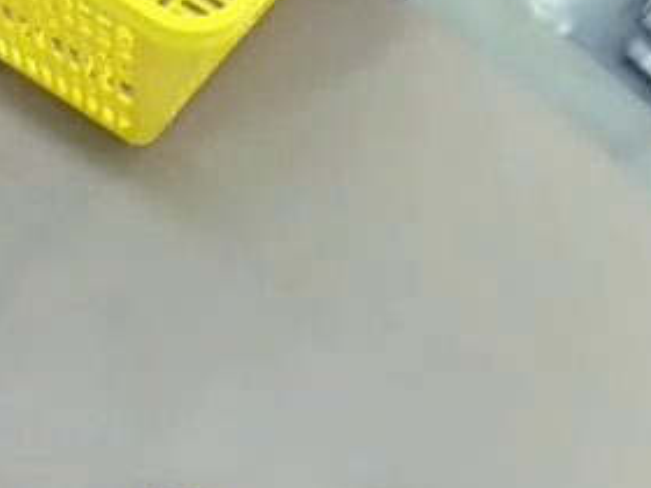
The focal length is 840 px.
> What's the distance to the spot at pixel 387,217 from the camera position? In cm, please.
56.0 cm
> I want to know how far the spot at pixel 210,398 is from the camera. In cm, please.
48.4 cm
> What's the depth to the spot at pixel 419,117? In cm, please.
59.7 cm
